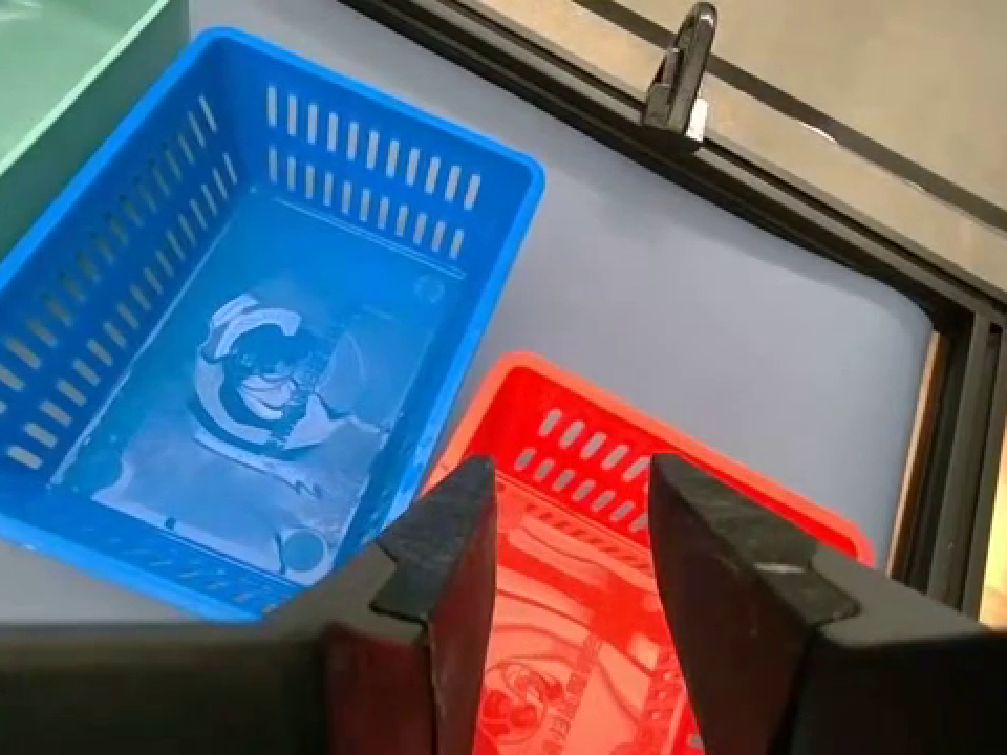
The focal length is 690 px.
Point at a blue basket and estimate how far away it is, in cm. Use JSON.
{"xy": [158, 378], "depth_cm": 21.3}
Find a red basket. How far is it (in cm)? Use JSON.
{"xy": [590, 550], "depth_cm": 22.0}
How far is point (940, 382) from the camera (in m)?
0.280
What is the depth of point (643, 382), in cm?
25.4
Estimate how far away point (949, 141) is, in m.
1.713
